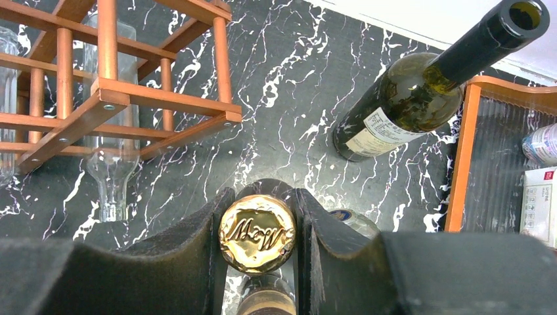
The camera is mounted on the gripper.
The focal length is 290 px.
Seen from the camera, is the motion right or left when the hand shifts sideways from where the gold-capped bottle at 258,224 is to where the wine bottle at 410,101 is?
right
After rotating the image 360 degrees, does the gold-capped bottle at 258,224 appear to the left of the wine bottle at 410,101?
yes
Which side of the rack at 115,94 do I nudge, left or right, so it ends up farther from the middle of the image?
right
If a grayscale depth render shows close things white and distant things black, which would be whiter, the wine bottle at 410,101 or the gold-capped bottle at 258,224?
the gold-capped bottle
